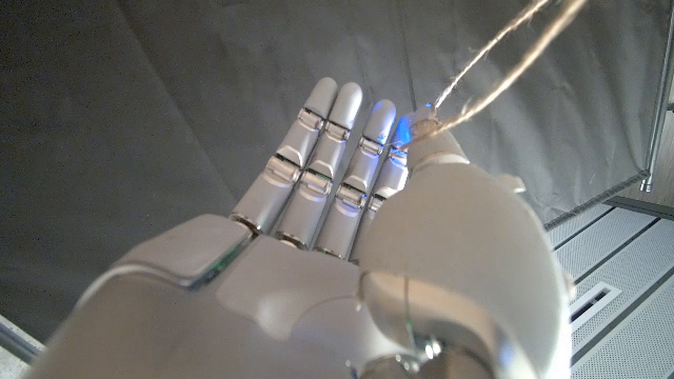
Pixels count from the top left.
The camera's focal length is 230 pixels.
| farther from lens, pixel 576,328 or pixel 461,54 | pixel 576,328 |
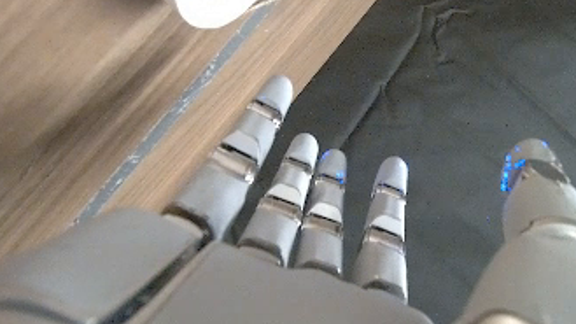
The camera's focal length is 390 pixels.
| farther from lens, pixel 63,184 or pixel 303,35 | pixel 303,35 |
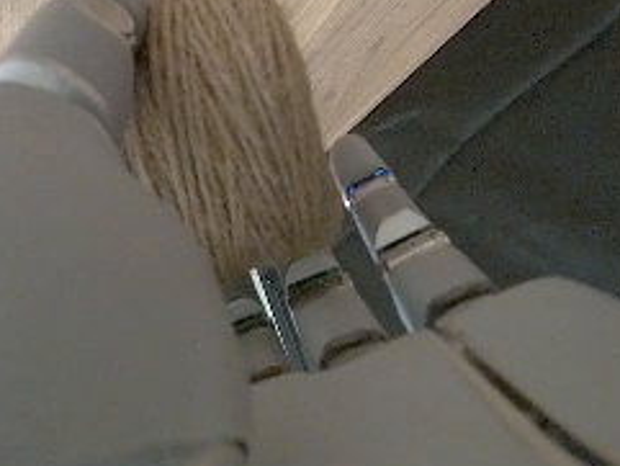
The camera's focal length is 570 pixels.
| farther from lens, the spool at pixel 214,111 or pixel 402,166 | pixel 402,166 |
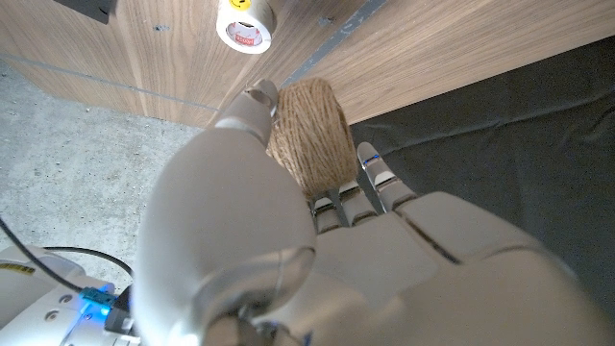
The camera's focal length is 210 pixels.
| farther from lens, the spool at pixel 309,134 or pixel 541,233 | pixel 541,233 |
